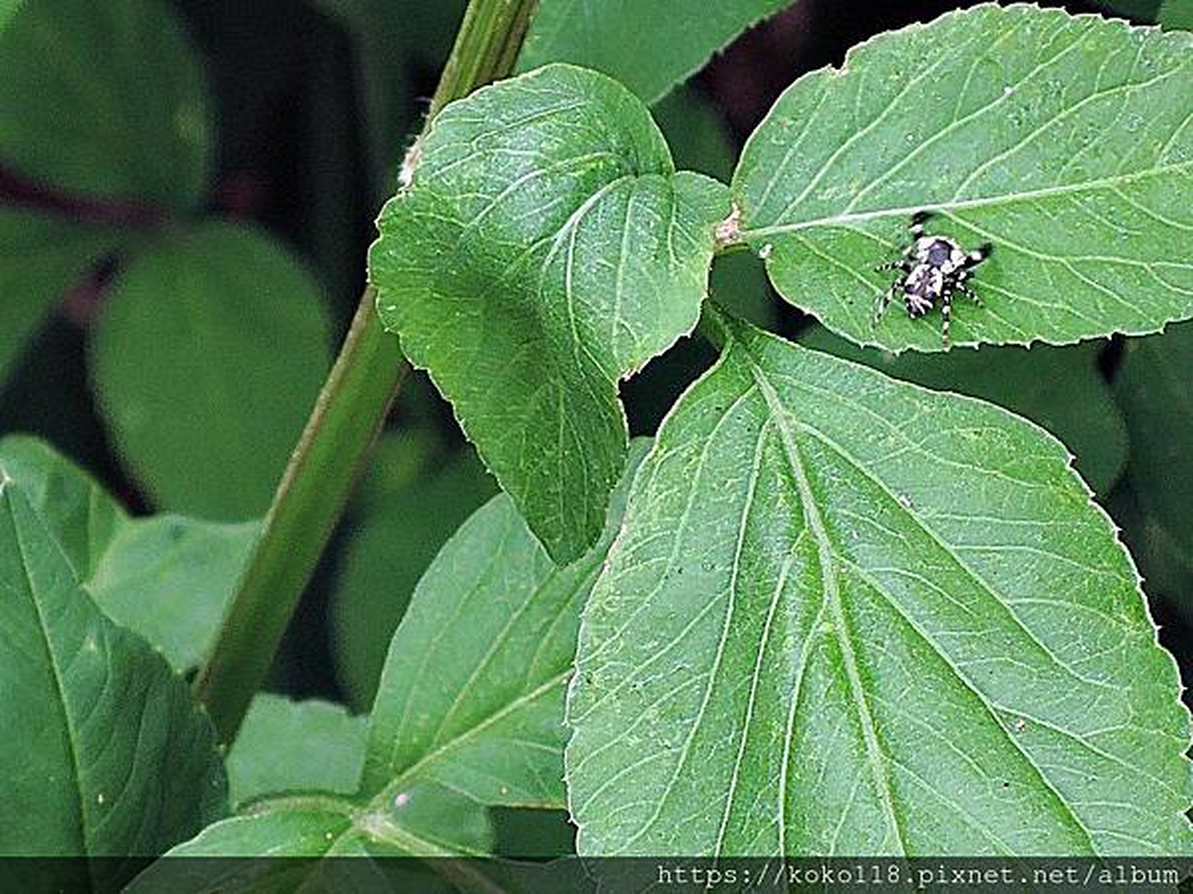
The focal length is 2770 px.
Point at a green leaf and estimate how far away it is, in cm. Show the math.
Position in the image: (545, 281)
Edge pixels: (549, 66), (549, 551)
Size in the image = 551 - 66 = 485 px
True size ≈ 4.1 cm
Depth = focal length × true size / size in the image = 2770 × 4.1 / 485 = 23.4 cm
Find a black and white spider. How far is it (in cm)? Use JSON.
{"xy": [931, 273], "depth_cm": 23.1}
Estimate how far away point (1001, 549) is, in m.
0.228
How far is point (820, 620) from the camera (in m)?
0.228
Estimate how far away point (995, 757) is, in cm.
22.3
